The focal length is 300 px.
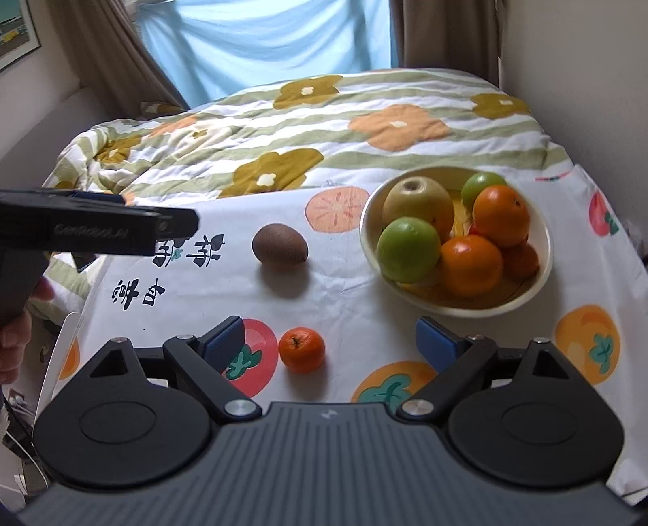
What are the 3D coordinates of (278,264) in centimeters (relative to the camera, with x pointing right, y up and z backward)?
(-4.9, -1.5, -30.1)

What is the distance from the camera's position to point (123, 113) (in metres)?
1.360

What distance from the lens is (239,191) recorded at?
2.483 feet

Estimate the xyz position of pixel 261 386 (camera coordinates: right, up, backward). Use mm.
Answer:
(-58, -119, -239)

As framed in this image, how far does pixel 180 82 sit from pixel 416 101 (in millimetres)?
1314

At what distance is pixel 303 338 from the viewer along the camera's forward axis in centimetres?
23.2

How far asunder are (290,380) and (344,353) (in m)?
0.053

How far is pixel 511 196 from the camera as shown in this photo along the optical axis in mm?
228

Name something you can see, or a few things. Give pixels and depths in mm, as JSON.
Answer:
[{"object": "bowl", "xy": [539, 284], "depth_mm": 213}, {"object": "kiwi", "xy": [279, 244], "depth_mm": 300}, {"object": "small tangerine", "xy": [302, 350], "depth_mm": 228}]

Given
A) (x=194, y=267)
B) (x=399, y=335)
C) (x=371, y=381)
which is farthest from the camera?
(x=194, y=267)

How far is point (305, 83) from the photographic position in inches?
43.68

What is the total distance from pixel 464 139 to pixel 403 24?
0.826m

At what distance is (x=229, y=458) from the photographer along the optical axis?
0.041 m

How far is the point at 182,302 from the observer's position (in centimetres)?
31.1

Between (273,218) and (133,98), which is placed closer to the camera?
(273,218)

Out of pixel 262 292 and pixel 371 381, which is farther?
pixel 262 292

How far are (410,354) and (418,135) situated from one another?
0.689 metres

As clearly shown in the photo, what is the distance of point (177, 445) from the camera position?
0.041m
